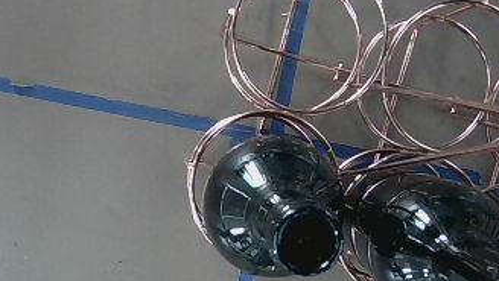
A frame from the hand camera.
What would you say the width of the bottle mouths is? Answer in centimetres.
2.4 centimeters wide.
